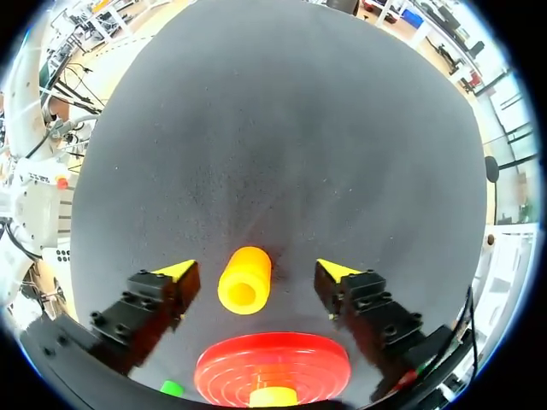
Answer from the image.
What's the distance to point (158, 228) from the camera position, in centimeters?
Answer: 14
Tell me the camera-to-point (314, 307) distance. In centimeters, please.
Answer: 13
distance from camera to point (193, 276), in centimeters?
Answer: 10
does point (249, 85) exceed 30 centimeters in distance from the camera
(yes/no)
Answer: No
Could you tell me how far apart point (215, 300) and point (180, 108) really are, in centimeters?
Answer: 18
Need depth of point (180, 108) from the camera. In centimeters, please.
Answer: 14
